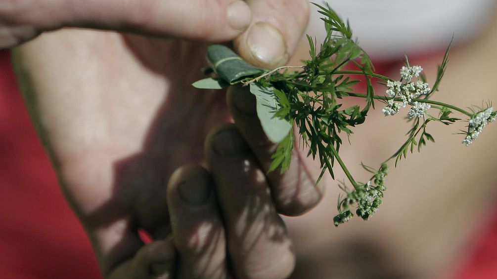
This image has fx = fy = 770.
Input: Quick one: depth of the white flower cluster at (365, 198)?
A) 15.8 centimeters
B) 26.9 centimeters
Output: B) 26.9 centimeters
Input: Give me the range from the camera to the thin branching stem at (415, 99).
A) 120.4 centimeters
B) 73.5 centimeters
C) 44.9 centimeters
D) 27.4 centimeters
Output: D) 27.4 centimeters
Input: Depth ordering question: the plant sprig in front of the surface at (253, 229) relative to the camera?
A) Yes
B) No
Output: A) Yes
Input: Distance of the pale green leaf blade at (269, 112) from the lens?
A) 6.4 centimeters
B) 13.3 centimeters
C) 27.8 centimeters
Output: C) 27.8 centimeters
